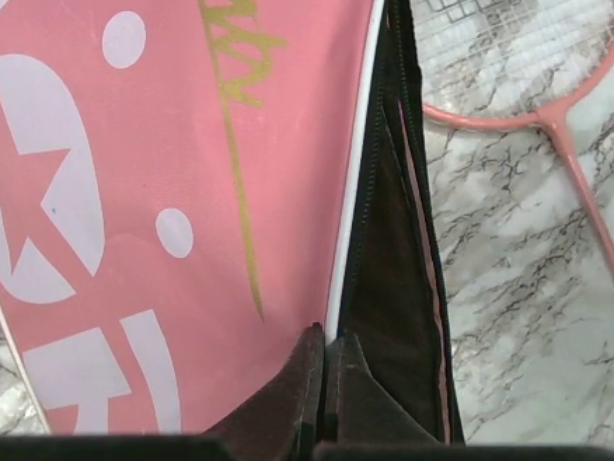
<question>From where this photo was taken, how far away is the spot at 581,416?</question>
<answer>11.8 inches.</answer>
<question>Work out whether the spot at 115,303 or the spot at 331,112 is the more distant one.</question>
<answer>The spot at 115,303.</answer>
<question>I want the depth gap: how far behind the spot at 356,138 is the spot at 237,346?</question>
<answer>1.8 inches.</answer>
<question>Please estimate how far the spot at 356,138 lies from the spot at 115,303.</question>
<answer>5.5 inches.</answer>
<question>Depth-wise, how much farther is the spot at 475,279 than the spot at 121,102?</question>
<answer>2.9 inches.</answer>
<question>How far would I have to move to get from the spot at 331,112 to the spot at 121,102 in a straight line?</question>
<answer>4.1 inches.</answer>
